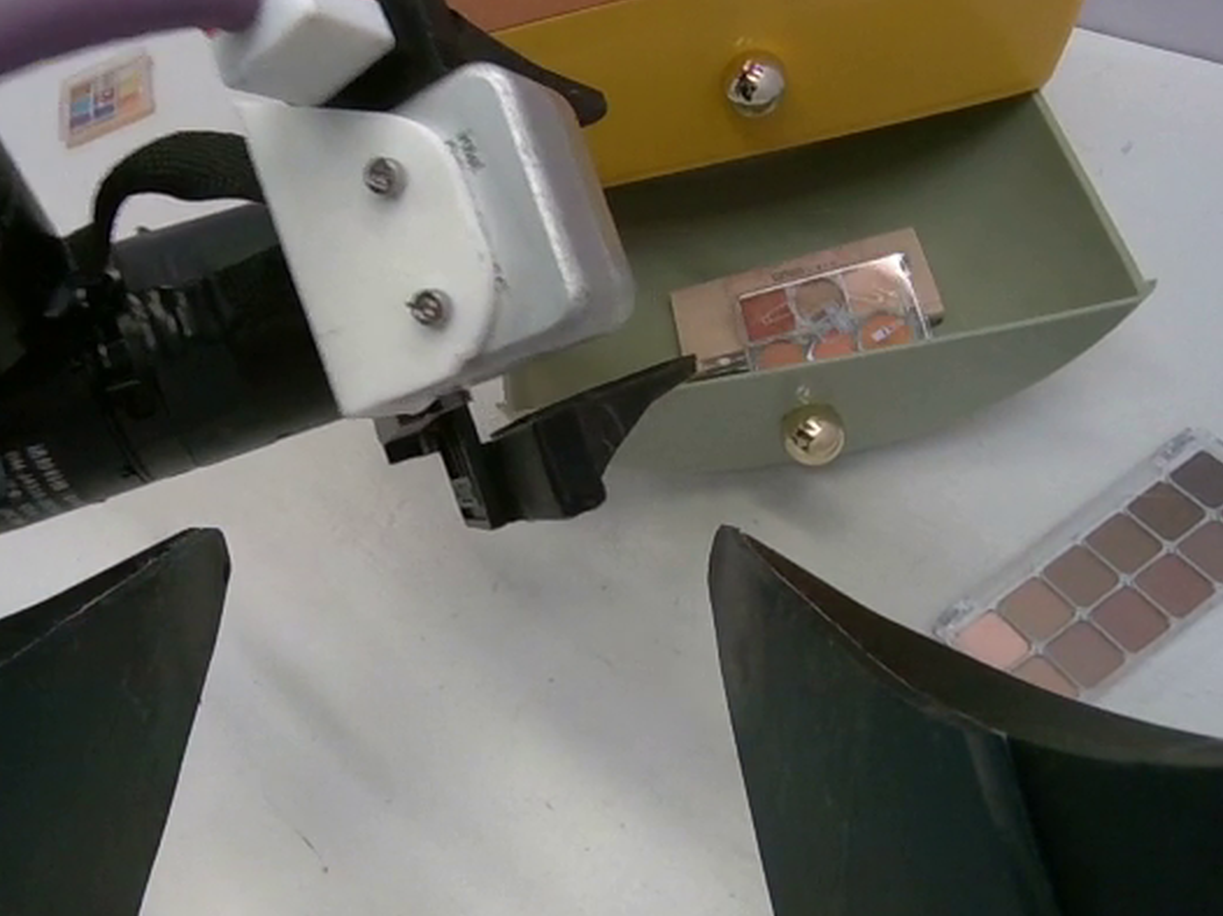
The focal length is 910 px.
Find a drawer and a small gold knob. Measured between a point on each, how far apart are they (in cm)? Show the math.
Drawer: pixel (931, 17), depth ≈ 30.4 cm
Small gold knob: pixel (812, 426), depth ≈ 32.7 cm
Difference in the image plane ≈ 14.2 cm
Depth difference = 32.7 - 30.4 = 2.3 cm
Distance = √(difference in the image plane² + depth difference²) = √(14.2² + 2.3²) = 14.4 cm
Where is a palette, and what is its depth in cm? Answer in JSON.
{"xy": [1152, 554], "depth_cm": 33.2}
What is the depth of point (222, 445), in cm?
20.7
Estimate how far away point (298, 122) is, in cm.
13.5
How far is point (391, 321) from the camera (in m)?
0.136
